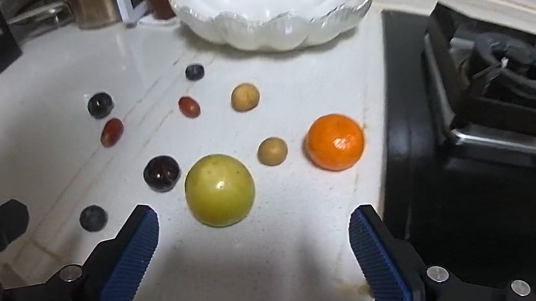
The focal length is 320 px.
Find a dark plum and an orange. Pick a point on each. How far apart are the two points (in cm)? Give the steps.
Dark plum: at (162, 173), depth ≈ 23.1 cm
Orange: at (335, 141), depth ≈ 22.5 cm
Gap across the image ≈ 13.0 cm
Depth gap = 23.1 - 22.5 = 0.6 cm
Total distance = √(gap across the image² + depth gap²) = √(13.0² + 0.6²) = 13.0 cm
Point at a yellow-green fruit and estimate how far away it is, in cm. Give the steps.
Pixel: (219, 190)
Opposite edges: (211, 154), (229, 226)
Apparent size = √((229 - 211)² + (226 - 154)²) = 74 px
True size ≈ 4.9 cm
Depth = focal length · true size / apparent size = 320 · 4.9 / 74 = 21.2 cm
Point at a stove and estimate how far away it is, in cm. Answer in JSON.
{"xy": [513, 97], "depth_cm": 23.5}
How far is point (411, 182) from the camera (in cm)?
21.7
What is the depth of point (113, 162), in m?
0.27
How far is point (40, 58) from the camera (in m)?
0.48
